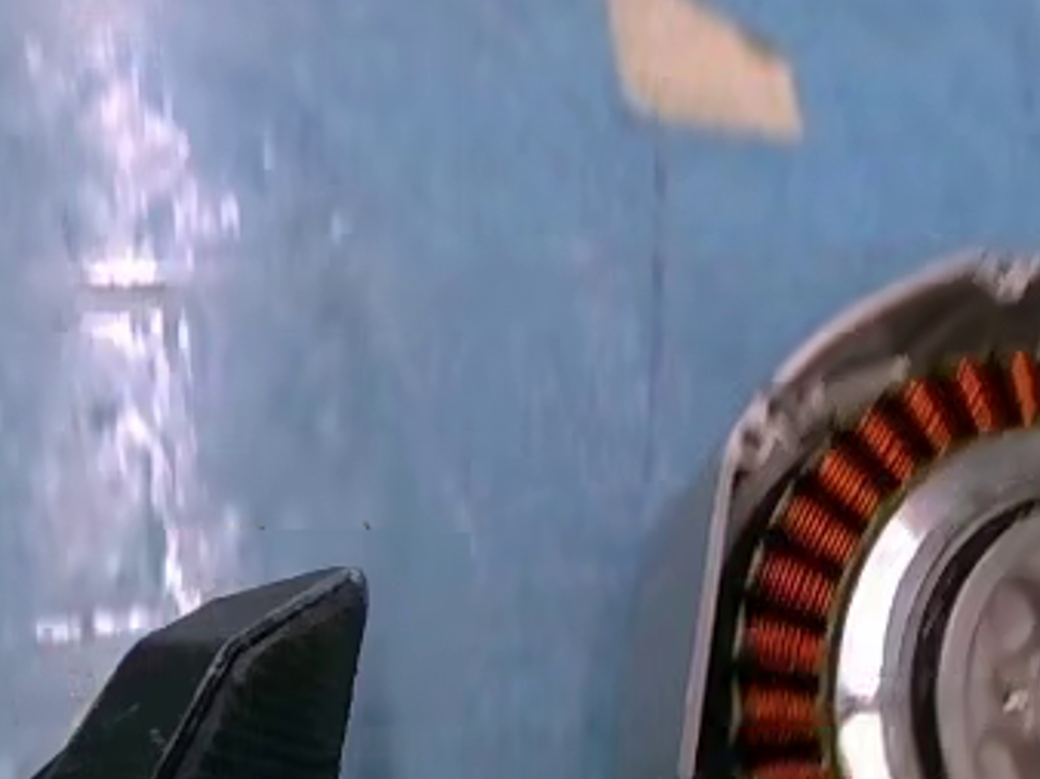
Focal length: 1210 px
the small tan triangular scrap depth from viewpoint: 169 mm
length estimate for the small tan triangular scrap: 31 mm
